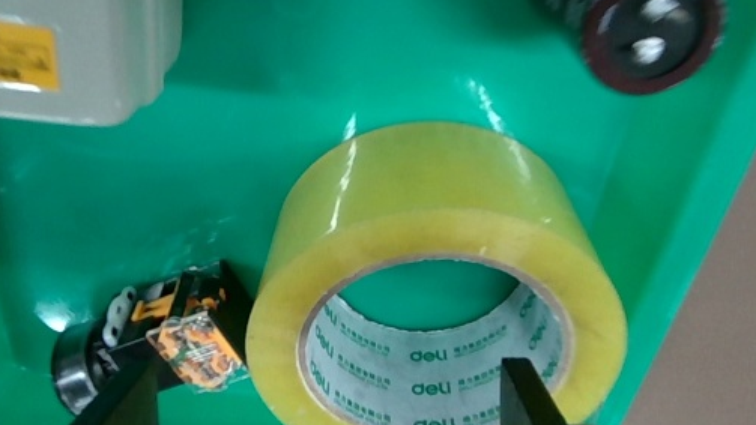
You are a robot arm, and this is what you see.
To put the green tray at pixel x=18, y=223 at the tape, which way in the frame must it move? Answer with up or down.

down

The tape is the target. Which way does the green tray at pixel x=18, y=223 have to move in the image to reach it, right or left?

right

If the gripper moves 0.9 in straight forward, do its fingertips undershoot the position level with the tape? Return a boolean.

true

